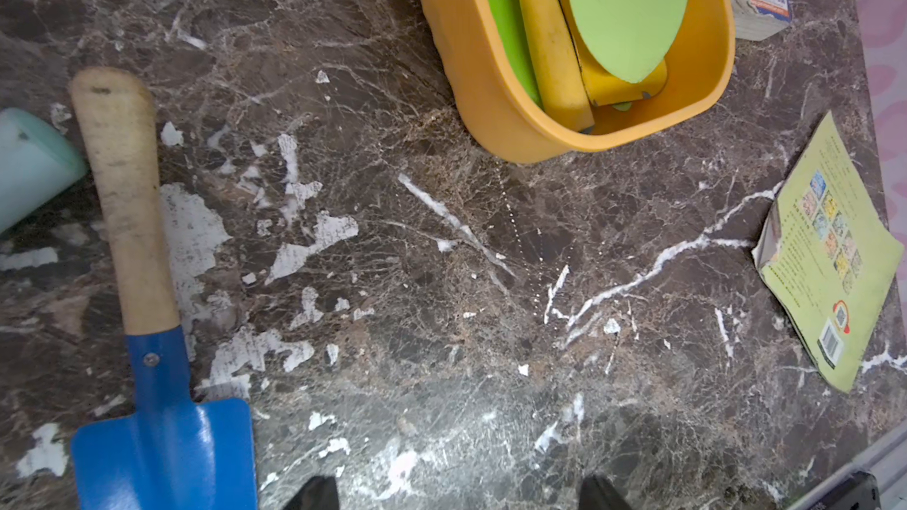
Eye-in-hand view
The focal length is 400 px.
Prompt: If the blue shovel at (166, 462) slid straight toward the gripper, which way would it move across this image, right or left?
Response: Right

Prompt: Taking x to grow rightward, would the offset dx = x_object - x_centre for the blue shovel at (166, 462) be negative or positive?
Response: Negative

